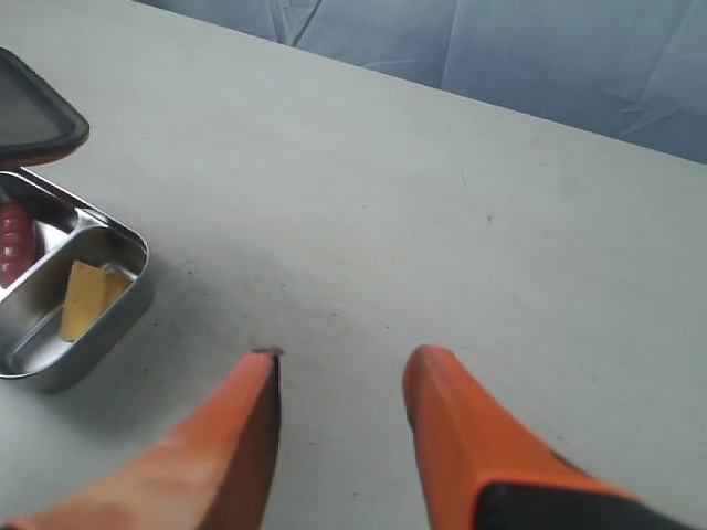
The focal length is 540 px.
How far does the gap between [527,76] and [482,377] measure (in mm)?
433

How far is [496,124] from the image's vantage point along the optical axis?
66.2 cm

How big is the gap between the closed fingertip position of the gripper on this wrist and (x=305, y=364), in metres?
0.359

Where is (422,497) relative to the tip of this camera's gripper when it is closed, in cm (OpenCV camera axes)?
(5.4, 16.1, 29.4)

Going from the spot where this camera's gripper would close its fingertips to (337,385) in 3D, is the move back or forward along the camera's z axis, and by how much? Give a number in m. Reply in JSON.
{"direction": "forward", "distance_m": 0.341}

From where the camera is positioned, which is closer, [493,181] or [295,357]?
[295,357]

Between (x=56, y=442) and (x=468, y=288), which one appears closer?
(x=56, y=442)

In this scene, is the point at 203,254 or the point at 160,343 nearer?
the point at 160,343

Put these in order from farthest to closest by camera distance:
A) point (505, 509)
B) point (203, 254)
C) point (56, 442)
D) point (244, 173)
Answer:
point (244, 173) > point (203, 254) > point (56, 442) > point (505, 509)

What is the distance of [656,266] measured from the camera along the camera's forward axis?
550mm

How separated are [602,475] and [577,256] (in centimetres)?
21.0

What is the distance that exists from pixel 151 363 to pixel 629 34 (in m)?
0.621

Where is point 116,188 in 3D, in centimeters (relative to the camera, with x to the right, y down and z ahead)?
(-24.6, -5.6, 57.1)

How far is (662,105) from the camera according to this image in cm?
68.2

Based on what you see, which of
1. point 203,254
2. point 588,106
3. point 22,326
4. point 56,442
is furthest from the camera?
point 588,106

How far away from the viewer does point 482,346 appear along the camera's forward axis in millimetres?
489

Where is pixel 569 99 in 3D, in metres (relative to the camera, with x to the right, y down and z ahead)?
(0.287, -0.188, 0.724)

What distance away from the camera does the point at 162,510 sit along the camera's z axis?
0.061 m

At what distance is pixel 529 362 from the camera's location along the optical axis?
0.483 meters

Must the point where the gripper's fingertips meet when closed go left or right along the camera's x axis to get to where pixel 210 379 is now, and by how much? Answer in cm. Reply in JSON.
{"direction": "left", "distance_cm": 11.8}

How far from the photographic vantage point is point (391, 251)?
544 mm

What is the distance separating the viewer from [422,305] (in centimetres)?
51.0

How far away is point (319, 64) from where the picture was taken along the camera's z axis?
0.713 m

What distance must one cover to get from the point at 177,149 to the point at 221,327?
0.758 ft

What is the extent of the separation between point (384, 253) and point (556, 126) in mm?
291

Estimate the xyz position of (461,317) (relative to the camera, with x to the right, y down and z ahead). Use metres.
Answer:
(0.101, 0.070, 0.505)

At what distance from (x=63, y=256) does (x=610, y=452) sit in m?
0.483
